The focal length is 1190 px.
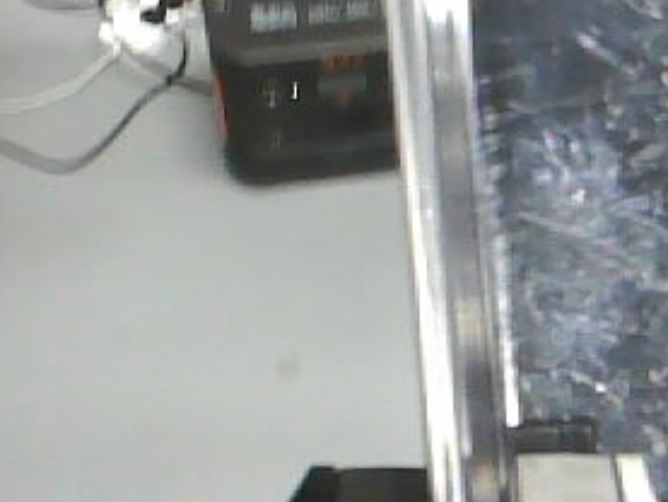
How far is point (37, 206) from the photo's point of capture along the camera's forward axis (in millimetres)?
1565

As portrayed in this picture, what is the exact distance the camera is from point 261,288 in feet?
4.84

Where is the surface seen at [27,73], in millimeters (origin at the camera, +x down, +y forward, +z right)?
(-260, 1793, -443)

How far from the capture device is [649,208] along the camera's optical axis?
0.18 m

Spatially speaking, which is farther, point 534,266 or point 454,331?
point 534,266

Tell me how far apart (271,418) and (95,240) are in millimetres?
355

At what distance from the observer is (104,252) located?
1.52m

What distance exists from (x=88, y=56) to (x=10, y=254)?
41.5 centimetres

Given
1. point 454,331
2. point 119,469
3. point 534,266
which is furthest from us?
point 119,469

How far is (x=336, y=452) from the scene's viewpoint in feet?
4.34

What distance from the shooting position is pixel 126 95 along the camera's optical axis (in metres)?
1.74

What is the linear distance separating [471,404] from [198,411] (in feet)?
4.17

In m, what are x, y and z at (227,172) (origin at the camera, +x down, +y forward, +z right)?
(-0.106, 1.634, -0.142)

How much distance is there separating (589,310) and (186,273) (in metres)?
1.34

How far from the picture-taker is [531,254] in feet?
0.60

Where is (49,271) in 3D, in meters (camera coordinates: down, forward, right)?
(0.024, 1.499, -0.342)

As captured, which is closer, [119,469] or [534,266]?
[534,266]

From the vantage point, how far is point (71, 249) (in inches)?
59.86

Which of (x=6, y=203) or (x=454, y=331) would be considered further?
(x=6, y=203)

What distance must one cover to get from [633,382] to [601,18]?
2.29 inches

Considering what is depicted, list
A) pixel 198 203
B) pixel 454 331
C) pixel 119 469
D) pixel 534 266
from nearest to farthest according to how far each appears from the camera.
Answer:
pixel 454 331 → pixel 534 266 → pixel 119 469 → pixel 198 203

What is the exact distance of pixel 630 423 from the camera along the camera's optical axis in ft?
0.62

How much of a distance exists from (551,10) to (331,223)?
1.40 meters
